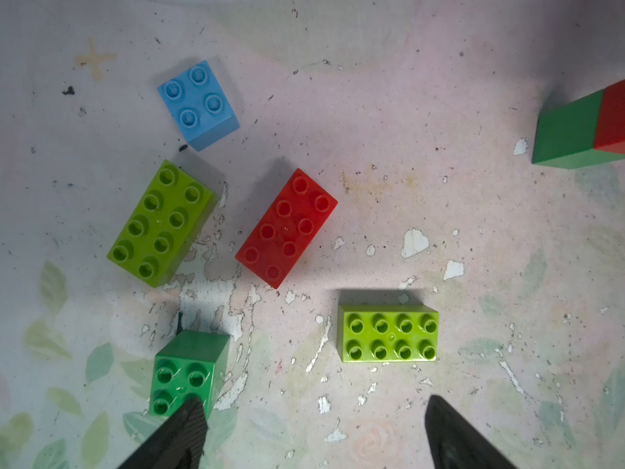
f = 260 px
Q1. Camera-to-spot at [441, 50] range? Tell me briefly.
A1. Close to 18.3 cm.

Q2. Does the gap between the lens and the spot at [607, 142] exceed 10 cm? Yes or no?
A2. Yes

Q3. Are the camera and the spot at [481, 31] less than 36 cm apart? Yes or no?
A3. Yes

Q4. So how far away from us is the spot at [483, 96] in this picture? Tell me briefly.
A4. About 18.6 cm.

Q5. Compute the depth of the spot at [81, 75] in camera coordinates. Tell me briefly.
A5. 16.6 cm.

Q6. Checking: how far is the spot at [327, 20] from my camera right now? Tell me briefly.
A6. The depth is 17.7 cm.

